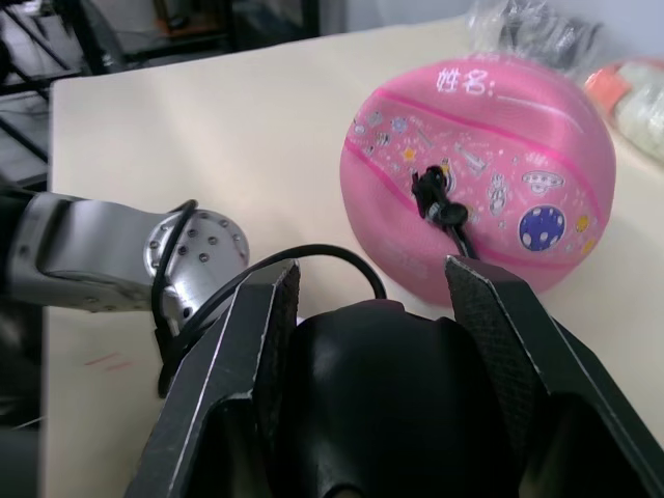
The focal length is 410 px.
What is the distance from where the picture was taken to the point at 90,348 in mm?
280

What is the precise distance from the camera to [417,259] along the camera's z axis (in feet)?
0.80

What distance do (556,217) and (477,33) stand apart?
1.790ft

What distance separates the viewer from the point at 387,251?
25.8 cm

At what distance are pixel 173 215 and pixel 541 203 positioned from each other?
201 mm

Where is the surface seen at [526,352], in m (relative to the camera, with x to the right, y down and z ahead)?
(0.029, 0.016, 0.061)

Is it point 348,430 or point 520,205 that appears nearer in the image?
point 348,430

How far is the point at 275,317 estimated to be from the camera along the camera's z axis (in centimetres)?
7.3

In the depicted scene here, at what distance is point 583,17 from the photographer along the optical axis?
1.810ft

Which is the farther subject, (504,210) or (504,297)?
(504,210)

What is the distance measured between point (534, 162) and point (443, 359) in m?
0.18

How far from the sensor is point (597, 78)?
1.620ft

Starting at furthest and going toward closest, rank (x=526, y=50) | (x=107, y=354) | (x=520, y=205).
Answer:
(x=526, y=50) > (x=107, y=354) > (x=520, y=205)

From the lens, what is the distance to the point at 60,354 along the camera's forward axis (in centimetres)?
27.7

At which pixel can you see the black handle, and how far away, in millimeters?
[385, 405], 67 millimeters

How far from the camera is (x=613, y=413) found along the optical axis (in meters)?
0.06

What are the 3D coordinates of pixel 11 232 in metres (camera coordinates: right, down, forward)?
(-0.162, -0.006, 0.202)

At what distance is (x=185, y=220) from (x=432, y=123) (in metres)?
0.16
